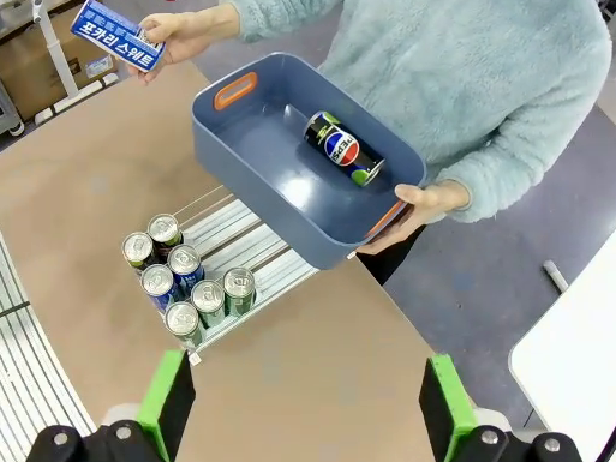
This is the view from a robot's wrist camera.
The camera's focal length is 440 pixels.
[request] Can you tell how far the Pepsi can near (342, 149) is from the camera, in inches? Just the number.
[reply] 23.3
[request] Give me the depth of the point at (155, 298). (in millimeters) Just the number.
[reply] 649
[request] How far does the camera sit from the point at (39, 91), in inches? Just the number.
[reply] 68.9
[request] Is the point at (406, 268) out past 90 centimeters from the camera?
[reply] yes
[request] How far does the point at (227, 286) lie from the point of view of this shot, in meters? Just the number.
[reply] 0.656
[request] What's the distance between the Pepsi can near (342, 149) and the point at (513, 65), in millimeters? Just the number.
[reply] 275
